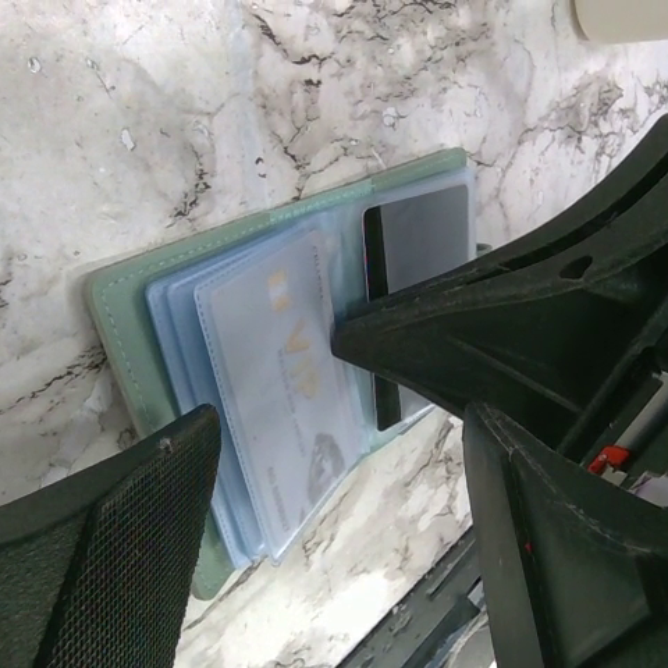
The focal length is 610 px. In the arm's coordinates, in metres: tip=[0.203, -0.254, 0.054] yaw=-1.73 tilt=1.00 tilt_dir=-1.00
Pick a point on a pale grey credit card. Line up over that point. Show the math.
Pale grey credit card: pixel (263, 305)
Where the gripper would land: (248, 385)
Error right in the picture ≈ 0.008 m
Error up in the picture ≈ 0.021 m
Picture right, in the arm's axes = (cos(yaw), sin(yaw)) = (cos(-1.73), sin(-1.73)) = (-0.159, -0.987)
Picture up, in the arm's axes = (-sin(yaw), cos(yaw)) = (0.987, -0.159)
Move = error right * picture right + error up * picture up = 0.008 * (-0.159, -0.987) + 0.021 * (0.987, -0.159) = (0.019, -0.011) m
Target = tip + move = (0.203, -0.254) + (0.019, -0.011) = (0.222, -0.265) m
Length of the move = sqrt(0.019^2 + (-0.011)^2) = 0.022 m
Lined up before the move (within 0.02 m)? 0.022 >= 0.02, so no
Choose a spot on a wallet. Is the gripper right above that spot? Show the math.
Wallet: pixel (219, 309)
Where the gripper would land: (248, 385)
Error right in the picture ≈ -0.008 m
Error up in the picture ≈ 0.023 m
Picture right, in the arm's axes = (cos(yaw), sin(yaw)) = (cos(-1.73), sin(-1.73)) = (-0.159, -0.987)
Picture up, in the arm's axes = (-sin(yaw), cos(yaw)) = (0.987, -0.159)
Move = error right * picture right + error up * picture up = -0.008 * (-0.159, -0.987) + 0.023 * (0.987, -0.159) = (0.024, 0.004) m
Target = tip + move = (0.203, -0.254) + (0.024, 0.004) = (0.227, -0.250) m
Length of the move = sqrt(0.024^2 + 0.004^2) = 0.024 m
Lined up (within 0.02 m)? 0.024 >= 0.02, so no
